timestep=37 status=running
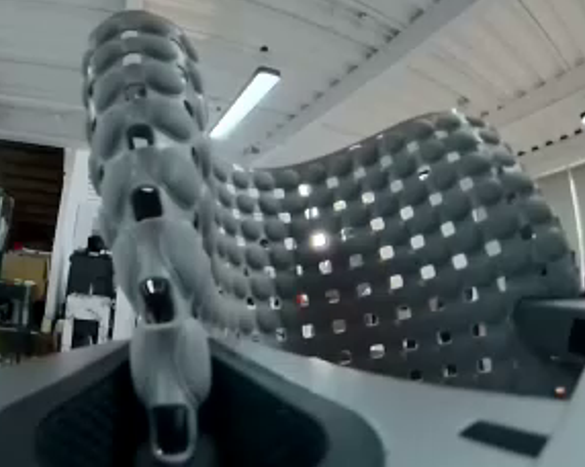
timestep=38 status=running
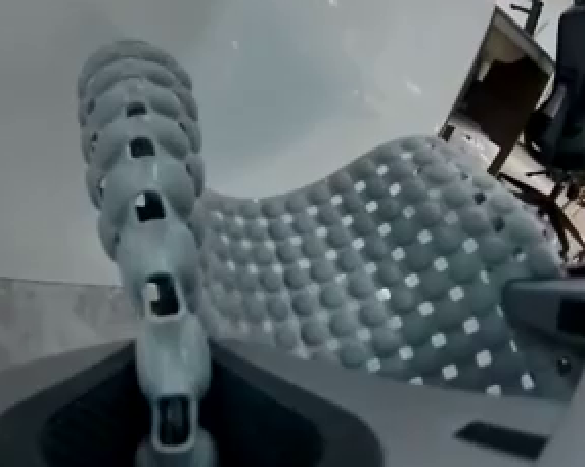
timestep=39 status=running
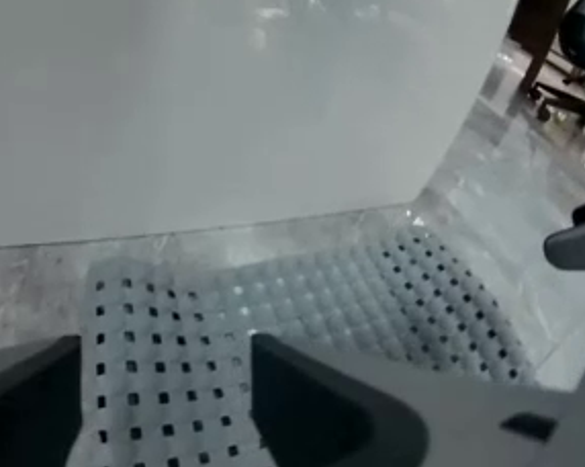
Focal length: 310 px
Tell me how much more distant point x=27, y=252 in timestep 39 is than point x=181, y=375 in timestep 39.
Point x=27, y=252 in timestep 39 is farther from the camera than point x=181, y=375 in timestep 39 by 0.3 feet.
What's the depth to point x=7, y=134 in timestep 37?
The image puts point x=7, y=134 in timestep 37 at a depth of 8.0 feet.
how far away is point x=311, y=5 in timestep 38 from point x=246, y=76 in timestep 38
The actual distance between point x=246, y=76 in timestep 38 and point x=311, y=5 in timestep 38 is close to 0.4 feet.
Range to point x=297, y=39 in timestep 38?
The distance between the lens and point x=297, y=39 in timestep 38 is 1.1 feet.
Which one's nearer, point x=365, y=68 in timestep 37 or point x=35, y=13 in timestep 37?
Between point x=35, y=13 in timestep 37 and point x=365, y=68 in timestep 37, the nearer to the camera turns out to be point x=35, y=13 in timestep 37.
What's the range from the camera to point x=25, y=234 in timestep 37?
The depth at point x=25, y=234 in timestep 37 is 11.2 feet.
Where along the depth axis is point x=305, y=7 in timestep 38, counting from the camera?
In camera coordinates, point x=305, y=7 in timestep 38 has a depth of 1.0 feet.
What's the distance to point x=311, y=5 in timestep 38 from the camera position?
Along the camera's viewing axis, point x=311, y=5 in timestep 38 is 1.0 feet out.
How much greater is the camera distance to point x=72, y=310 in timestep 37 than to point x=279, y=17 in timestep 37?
The distance from the camera to point x=72, y=310 in timestep 37 exceeds that to point x=279, y=17 in timestep 37 by 2.0 feet.
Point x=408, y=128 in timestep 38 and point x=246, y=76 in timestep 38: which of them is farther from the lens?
Of point x=408, y=128 in timestep 38 and point x=246, y=76 in timestep 38, the one with the larger depth is point x=408, y=128 in timestep 38.
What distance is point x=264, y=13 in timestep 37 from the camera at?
The range from the camera to point x=264, y=13 in timestep 37 is 5.9 feet.
